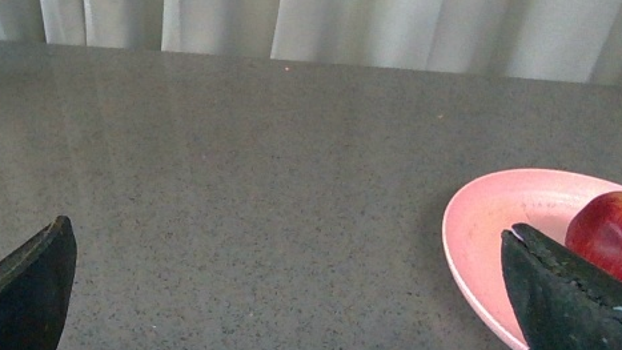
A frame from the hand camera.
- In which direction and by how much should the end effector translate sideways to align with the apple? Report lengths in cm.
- right: 25.0 centimetres
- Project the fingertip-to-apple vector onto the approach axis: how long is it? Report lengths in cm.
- 19.6 centimetres
